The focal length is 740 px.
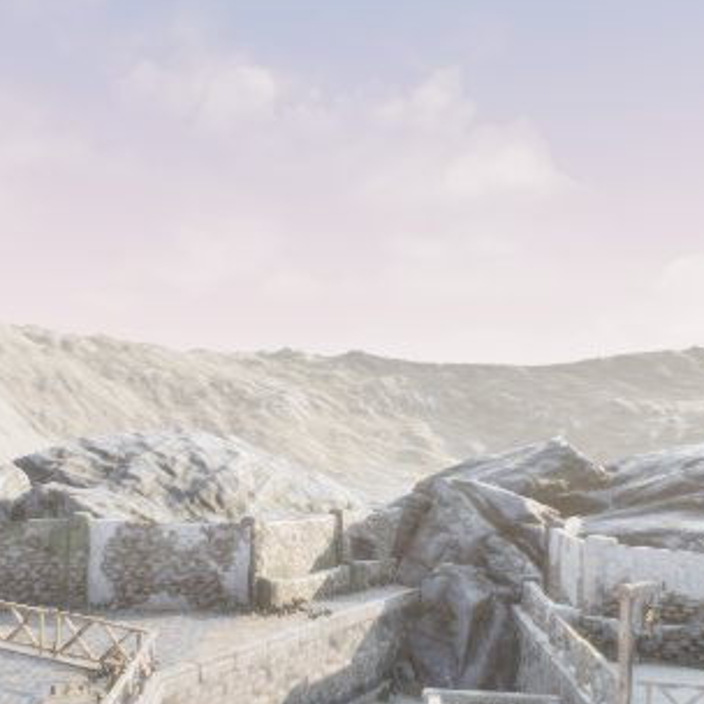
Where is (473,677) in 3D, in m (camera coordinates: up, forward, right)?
(-11.96, 25.61, 4.41)

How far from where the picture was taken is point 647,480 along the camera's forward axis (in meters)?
35.8

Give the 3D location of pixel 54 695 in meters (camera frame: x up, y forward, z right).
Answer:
(-7.59, 15.09, -6.52)

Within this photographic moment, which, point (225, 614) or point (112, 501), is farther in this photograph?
point (112, 501)

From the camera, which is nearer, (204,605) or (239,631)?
(239,631)

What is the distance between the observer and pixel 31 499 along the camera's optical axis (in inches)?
1099

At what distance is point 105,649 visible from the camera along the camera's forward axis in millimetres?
17786

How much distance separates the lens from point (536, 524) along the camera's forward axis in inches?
1220

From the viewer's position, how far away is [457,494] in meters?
32.6

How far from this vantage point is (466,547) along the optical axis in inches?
1160

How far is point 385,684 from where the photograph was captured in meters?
26.2

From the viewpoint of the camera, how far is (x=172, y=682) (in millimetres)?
16549

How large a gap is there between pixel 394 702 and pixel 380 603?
11.6 ft

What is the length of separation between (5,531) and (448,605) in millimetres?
16483

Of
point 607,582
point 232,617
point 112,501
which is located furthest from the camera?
point 112,501

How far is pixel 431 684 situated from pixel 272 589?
747 cm

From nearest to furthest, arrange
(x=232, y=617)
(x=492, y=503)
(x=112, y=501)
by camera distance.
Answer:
(x=232, y=617)
(x=112, y=501)
(x=492, y=503)

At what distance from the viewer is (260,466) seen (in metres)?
38.8

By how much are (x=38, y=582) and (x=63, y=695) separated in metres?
10.2

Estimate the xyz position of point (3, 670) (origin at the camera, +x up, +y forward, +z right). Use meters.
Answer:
(-7.81, 16.79, -8.47)

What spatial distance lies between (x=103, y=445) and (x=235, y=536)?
1413 cm

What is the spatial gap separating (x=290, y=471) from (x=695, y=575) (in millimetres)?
24954

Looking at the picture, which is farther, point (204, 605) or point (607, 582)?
point (204, 605)
